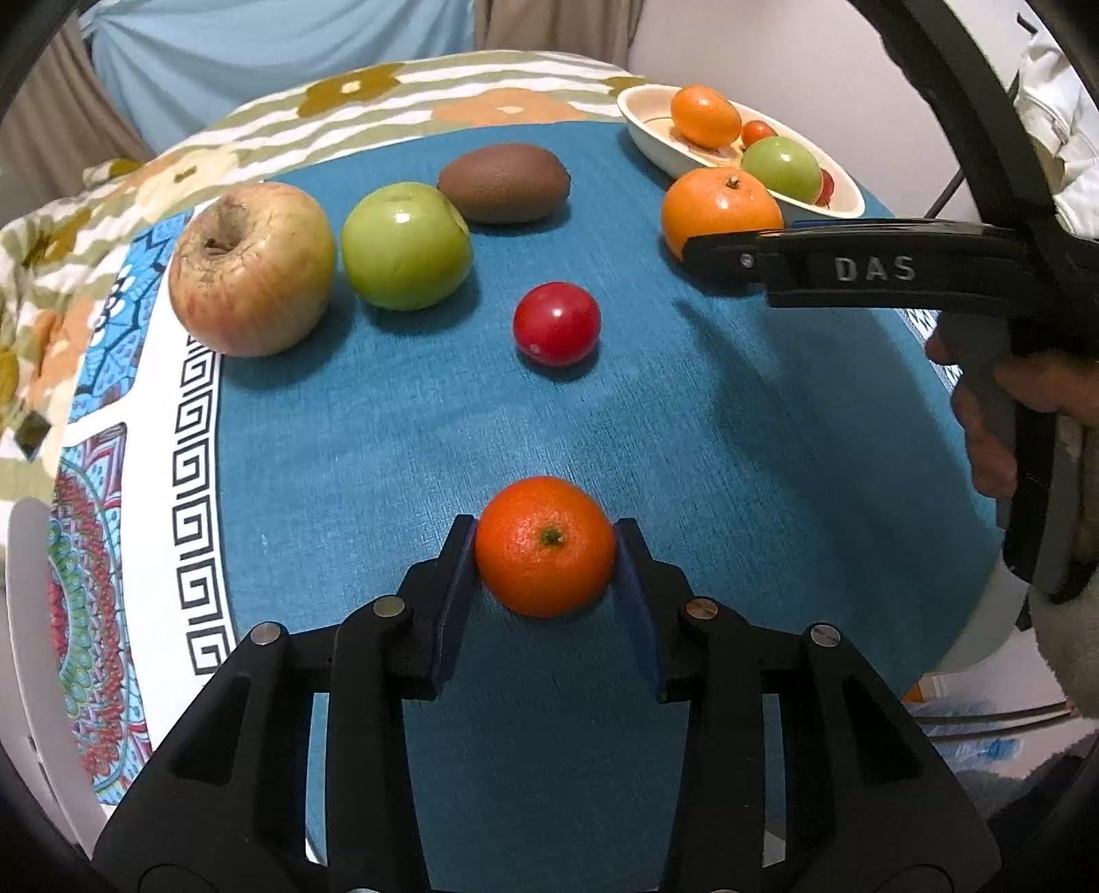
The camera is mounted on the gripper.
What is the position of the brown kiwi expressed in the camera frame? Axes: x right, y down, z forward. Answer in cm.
(-1.9, -11.1, 17.5)
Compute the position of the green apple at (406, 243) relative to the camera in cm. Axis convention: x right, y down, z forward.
(-4.8, -6.1, 13.1)
